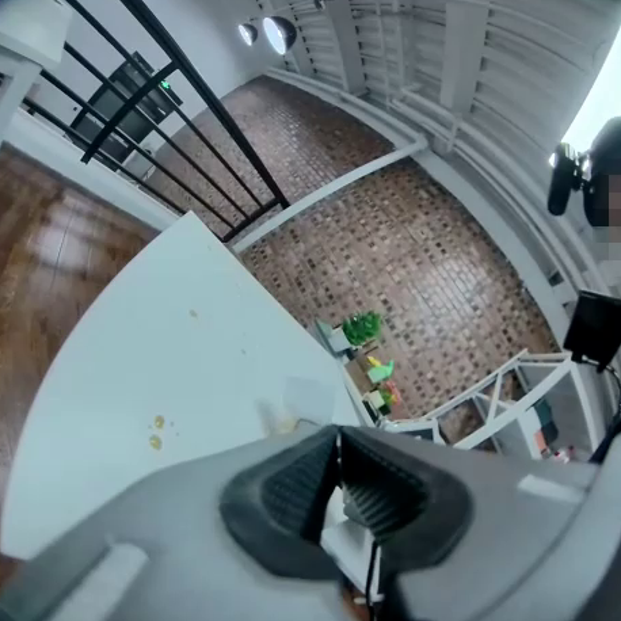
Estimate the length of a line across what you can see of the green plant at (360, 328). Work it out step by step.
Physical size ~ 18.7 cm
Opposite edges: (346, 337), (380, 317)
Size in pixels = sqrt((380 - 346)**2 + (337 - 317)**2) = 39 px
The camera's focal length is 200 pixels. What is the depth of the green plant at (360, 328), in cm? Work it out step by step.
Distance from the camera = focal length * physical size / size in pixels = 200 * 18.7 / 39 = 95.9 cm
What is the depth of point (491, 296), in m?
1.415
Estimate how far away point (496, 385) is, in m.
1.119
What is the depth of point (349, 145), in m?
1.918
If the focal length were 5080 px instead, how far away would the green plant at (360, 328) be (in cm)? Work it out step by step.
Distance from the camera = focal length * physical size / size in pixels = 5080 * 18.7 / 39 = 2435.8 cm
